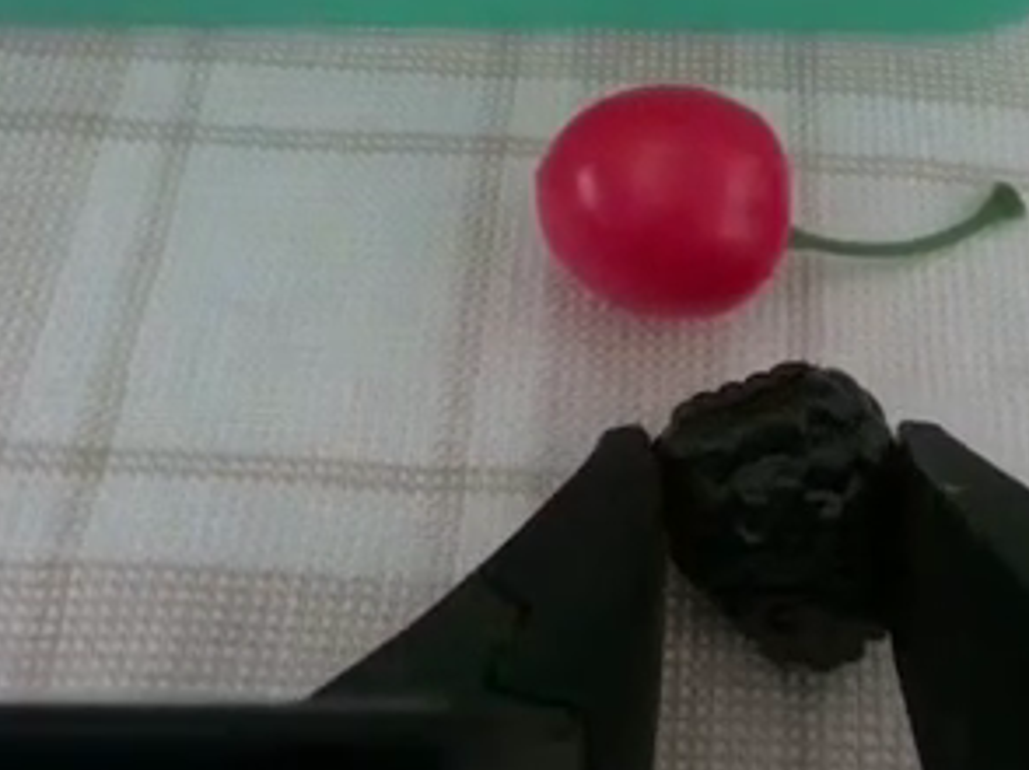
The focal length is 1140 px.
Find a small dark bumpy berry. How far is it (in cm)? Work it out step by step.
Position in the image: (778, 502)
Edge pixels: (775, 369), (775, 659)
Span in pixels = 659 - 369 = 290 px
Physical span ≈ 2.6 cm
Distance = focal length · physical span / span in pixels = 1140 · 2.6 / 290 = 10.2 cm
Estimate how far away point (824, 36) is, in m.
0.142
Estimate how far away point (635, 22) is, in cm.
13.9
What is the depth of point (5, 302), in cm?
12.0
